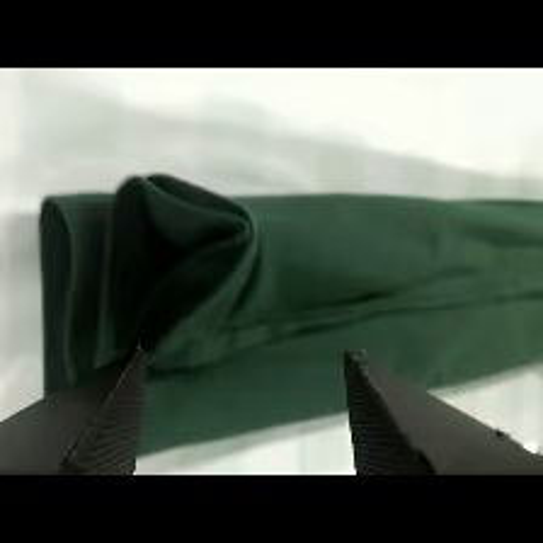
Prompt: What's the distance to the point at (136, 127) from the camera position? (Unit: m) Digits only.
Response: 0.240

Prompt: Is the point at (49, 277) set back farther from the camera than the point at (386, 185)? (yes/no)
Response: no

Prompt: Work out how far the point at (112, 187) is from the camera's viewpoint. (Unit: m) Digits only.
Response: 0.235

